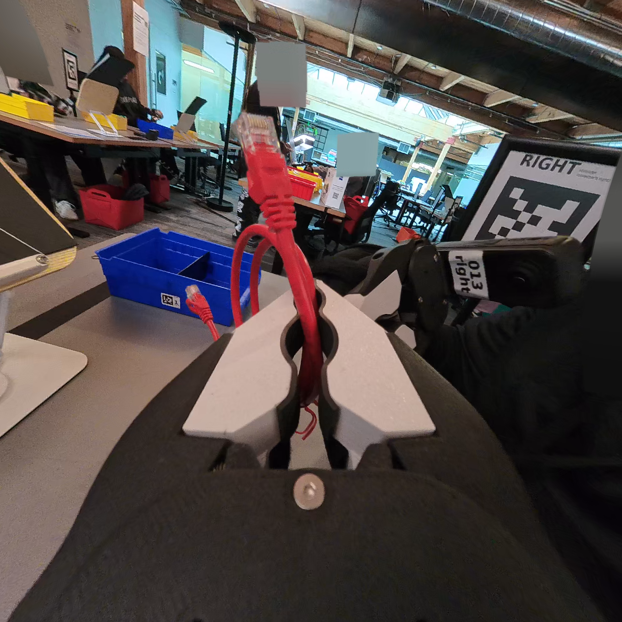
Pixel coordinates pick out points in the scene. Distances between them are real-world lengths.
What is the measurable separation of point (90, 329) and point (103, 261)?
139mm

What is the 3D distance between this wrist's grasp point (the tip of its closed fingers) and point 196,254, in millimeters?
654

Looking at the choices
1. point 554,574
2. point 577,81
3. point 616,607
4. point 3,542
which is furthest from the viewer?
point 577,81

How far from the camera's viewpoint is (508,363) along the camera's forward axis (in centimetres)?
35.7

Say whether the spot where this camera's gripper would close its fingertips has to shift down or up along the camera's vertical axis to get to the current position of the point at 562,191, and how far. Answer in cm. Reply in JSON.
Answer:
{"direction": "up", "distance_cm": 21.1}

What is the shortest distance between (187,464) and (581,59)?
4.86 meters

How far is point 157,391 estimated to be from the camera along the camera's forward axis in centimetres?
41.4

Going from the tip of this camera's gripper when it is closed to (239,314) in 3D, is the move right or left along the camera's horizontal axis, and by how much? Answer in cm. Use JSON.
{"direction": "left", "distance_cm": 6.0}

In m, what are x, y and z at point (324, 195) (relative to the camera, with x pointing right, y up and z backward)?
(0.097, 0.838, -1.889)

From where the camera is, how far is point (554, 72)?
3.19 metres

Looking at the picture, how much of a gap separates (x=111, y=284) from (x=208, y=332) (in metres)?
0.23

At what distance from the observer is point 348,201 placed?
243.9 cm

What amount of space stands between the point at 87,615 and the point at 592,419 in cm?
37.9

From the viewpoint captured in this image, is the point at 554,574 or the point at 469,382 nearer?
the point at 554,574

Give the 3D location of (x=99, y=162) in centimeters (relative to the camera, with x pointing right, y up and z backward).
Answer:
(-197.2, 138.1, -243.1)

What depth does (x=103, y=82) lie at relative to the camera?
193.0 cm

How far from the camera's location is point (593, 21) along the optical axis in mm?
2609

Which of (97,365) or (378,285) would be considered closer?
(378,285)

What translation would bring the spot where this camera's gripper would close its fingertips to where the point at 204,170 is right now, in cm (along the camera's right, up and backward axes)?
(-172.3, 226.0, -408.7)

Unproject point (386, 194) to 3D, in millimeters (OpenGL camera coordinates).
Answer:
(692, 1062, -2387)

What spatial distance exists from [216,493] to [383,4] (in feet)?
15.60

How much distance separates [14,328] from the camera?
1.436ft

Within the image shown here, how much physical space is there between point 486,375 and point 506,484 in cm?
40.2

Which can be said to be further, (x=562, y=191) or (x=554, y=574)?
(x=562, y=191)

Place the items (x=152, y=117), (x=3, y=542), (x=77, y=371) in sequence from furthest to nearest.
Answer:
(x=152, y=117) > (x=77, y=371) > (x=3, y=542)

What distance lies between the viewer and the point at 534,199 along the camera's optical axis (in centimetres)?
52.6

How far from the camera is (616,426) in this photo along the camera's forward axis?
0.773ft
